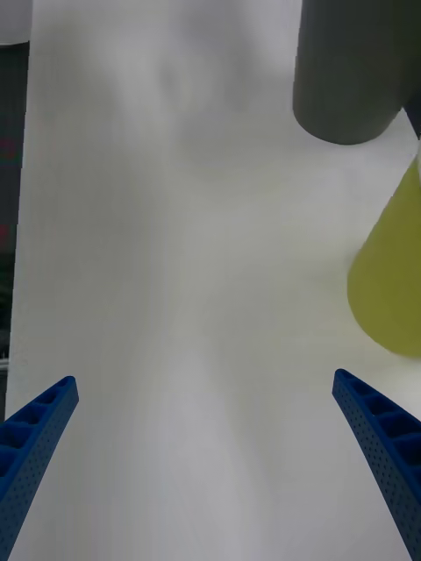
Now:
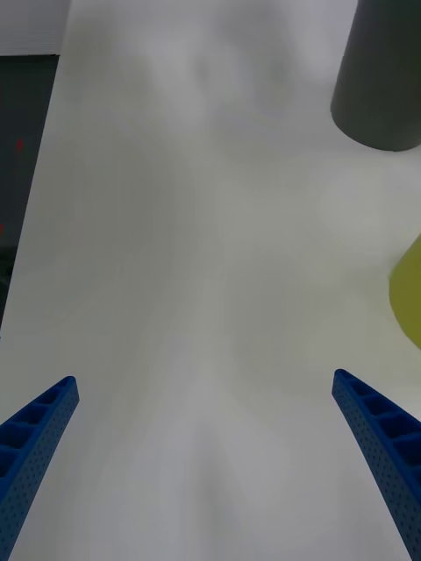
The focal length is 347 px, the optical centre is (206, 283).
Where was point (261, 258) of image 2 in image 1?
[229, 266]
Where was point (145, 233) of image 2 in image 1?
[122, 255]
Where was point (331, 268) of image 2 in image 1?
[293, 270]
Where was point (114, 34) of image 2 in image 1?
[76, 50]
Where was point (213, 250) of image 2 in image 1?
[185, 264]
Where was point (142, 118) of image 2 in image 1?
[110, 139]
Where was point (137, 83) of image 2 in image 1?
[102, 101]
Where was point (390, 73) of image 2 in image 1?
[335, 78]
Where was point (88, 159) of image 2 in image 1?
[64, 188]
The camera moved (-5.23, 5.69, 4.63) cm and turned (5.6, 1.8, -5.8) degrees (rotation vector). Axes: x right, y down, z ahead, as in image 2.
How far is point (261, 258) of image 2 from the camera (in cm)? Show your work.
In image 1: (229, 266)
Lens distortion: small
Without the rotation = (229, 266) rotated by (-5.6, -1.8, 5.8) degrees = (218, 302)
Shift in y = 302 − 258 = 44 px
Pixels from centre = 302 − 283 = 19 px
Depth = (focal length × move down − pixels from centre × move ahead) / shift = (347 × 5.69 − 19 × 4.63) / 44 = (1974.43 − 87.97) / 44 = 1886.46 / 44 = 42.9 cm
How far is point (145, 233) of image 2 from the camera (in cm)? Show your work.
In image 1: (122, 255)
Lens distortion: small
Without the rotation = (122, 255) rotated by (-5.6, -1.8, 5.8) degrees = (112, 280)
Shift in y = 280 − 233 = 47 px
Pixels from centre = 280 − 283 = -3 px
Depth = (focal length × move down − pixels from centre × move ahead) / shift = (347 × 5.69 − (-3) × 4.63) / 47 = (1974.43 − (-13.89)) / 47 = 1988.32 / 47 = 42.3 cm
